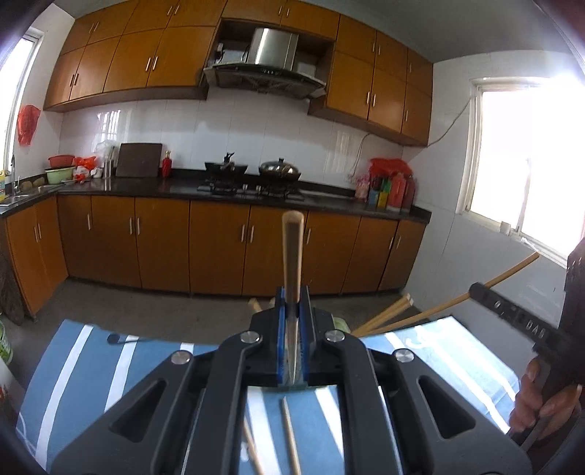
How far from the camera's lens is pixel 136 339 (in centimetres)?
36.6

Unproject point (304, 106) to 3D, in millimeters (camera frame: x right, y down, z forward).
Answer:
(111, -1150, 1720)

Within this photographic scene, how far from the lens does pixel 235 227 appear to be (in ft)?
4.494

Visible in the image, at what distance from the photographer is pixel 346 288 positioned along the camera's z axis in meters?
1.787

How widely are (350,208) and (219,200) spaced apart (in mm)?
916

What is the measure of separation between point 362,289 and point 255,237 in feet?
3.393

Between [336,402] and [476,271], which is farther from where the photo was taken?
[476,271]

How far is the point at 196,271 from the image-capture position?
1404 millimetres

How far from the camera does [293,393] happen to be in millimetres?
351

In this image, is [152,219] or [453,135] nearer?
[152,219]

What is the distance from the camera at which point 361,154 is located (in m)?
1.996

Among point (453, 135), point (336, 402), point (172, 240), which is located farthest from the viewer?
point (453, 135)

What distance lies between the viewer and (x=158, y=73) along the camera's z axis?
102.2 centimetres

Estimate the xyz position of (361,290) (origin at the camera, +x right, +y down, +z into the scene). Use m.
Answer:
(0.593, 0.448, 1.837)

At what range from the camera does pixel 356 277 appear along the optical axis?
176.9 cm

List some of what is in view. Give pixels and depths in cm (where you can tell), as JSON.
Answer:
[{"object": "wooden chopstick", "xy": [292, 252]}, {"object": "dark counter", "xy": [182, 187], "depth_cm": 132.9}, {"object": "green basket", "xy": [340, 323]}]

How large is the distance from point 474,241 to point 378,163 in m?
1.140

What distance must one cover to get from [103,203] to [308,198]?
4.781 ft
